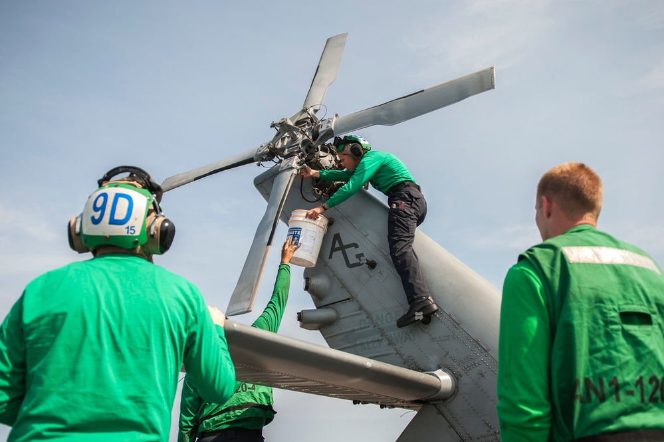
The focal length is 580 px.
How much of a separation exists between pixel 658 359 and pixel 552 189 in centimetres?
84

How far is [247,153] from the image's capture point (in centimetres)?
771

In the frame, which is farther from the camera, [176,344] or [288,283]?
[288,283]

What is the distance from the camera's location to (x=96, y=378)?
2096 millimetres

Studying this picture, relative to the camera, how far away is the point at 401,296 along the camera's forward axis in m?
5.90

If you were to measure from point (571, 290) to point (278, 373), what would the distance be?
245 cm

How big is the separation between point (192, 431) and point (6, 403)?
381 cm

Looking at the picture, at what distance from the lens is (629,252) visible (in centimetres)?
249

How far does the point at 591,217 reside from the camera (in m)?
2.64

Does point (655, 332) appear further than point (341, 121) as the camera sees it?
No

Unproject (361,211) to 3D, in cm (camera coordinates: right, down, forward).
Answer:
(33, -11, 652)

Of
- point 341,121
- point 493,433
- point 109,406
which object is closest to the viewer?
point 109,406

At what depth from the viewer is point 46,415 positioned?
202cm

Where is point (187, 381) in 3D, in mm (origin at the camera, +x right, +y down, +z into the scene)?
(-1440, 1606, 5816)

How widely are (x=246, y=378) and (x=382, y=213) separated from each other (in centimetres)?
271

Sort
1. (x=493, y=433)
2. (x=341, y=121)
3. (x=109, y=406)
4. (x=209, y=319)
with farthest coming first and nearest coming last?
(x=341, y=121) → (x=493, y=433) → (x=209, y=319) → (x=109, y=406)

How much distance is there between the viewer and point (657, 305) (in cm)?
237

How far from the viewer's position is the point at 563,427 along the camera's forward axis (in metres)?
2.23

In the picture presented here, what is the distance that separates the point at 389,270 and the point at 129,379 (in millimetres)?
4148

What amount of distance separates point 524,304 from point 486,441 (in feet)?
10.2

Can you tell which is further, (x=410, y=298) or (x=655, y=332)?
(x=410, y=298)

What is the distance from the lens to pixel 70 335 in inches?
83.7

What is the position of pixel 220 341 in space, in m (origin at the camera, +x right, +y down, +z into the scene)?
(-0.48, 0.52, 2.52)
